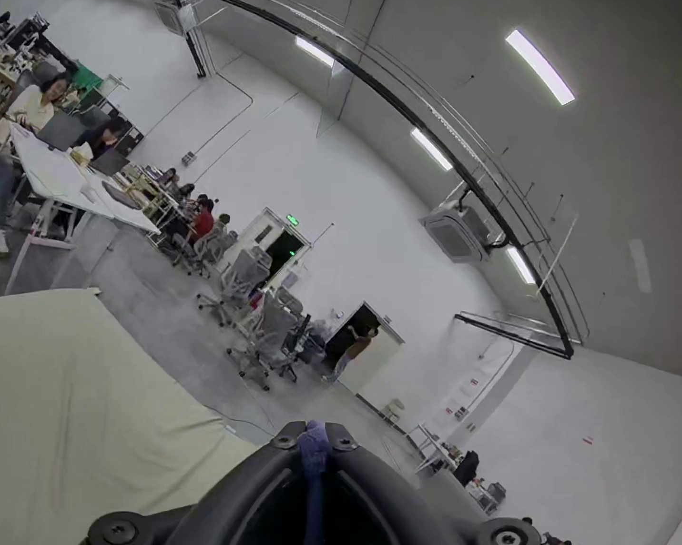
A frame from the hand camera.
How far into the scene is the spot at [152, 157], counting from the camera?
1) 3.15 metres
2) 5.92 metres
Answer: 2) 5.92 metres
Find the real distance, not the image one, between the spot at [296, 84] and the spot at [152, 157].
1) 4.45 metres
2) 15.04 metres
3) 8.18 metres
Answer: 1) 4.45 metres
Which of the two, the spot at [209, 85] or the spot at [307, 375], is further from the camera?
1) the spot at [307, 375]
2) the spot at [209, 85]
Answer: 2) the spot at [209, 85]
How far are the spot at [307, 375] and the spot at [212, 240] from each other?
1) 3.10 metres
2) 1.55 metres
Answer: 1) 3.10 metres
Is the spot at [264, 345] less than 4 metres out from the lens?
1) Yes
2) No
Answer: 1) Yes
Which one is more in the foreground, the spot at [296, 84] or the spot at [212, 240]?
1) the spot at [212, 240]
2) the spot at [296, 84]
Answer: 1) the spot at [212, 240]
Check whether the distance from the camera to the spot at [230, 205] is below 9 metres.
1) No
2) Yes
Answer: 2) Yes
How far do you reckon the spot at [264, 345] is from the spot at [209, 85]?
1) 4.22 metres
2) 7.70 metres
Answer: 2) 7.70 metres
